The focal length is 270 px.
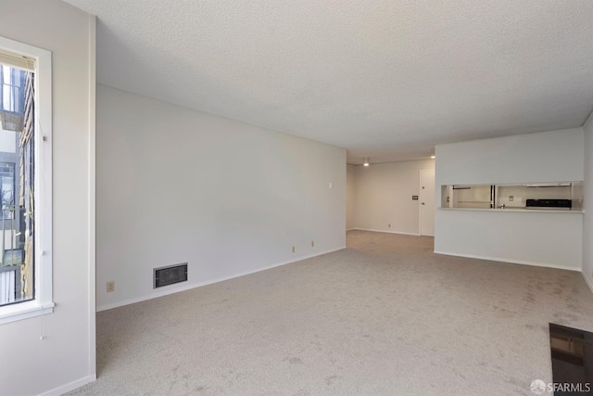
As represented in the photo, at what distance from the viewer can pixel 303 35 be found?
1.96 m

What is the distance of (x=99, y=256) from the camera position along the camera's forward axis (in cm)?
291

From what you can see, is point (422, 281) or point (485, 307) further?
point (422, 281)

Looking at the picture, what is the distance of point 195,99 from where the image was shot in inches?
131

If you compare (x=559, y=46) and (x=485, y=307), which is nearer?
(x=559, y=46)

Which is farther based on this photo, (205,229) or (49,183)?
(205,229)

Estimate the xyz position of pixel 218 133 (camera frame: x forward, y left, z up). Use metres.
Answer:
(3.96, 1.15, 0.95)

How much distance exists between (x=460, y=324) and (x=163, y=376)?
267cm

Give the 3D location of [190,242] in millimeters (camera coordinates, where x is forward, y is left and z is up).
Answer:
(3664, 1441, -604)

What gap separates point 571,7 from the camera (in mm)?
1669

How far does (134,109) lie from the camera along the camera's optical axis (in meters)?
3.16

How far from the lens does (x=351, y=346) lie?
7.47 feet

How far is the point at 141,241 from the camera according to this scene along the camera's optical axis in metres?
3.22

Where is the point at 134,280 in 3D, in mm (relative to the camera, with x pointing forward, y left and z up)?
(3178, 1905, -972)

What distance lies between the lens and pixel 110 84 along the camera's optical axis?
2908 millimetres

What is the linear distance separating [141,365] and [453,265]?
4.89 metres

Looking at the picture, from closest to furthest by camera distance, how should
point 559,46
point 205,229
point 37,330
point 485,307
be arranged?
1. point 37,330
2. point 559,46
3. point 485,307
4. point 205,229

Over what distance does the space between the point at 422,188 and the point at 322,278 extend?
18.3 ft

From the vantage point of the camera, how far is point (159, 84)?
2896mm

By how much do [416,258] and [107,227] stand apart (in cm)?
518

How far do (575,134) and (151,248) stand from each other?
6756 mm

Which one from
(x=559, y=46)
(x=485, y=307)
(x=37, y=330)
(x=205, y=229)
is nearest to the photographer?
(x=37, y=330)

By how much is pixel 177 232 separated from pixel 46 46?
232 centimetres
